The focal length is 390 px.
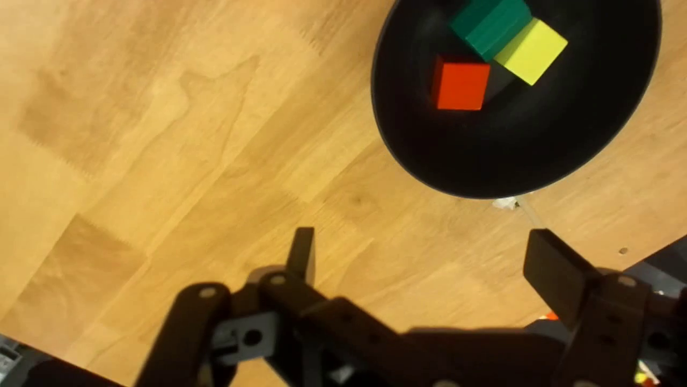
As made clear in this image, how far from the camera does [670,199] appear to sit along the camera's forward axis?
1.196 ft

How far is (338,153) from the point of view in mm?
340

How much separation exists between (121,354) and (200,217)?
25.0cm

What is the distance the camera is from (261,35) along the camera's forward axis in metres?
0.29

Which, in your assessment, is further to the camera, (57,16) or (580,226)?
(580,226)

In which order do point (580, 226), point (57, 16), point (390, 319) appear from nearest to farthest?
point (57, 16)
point (580, 226)
point (390, 319)

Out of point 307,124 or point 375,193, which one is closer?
point 307,124

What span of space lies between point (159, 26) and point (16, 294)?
13.92 inches

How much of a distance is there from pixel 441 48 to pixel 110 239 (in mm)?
353

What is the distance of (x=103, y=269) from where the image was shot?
41.1cm

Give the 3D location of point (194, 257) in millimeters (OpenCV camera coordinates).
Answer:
(-154, 63, 403)

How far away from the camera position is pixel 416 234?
38.8cm

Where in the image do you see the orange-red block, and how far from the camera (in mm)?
(461, 85), 283 mm

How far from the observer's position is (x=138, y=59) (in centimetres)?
29.7

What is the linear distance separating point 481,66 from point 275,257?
0.26m

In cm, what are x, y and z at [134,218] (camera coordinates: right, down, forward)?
(-20.1, 2.1, 37.6)

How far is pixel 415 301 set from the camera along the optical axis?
17.23 inches

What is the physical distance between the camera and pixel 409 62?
293 millimetres
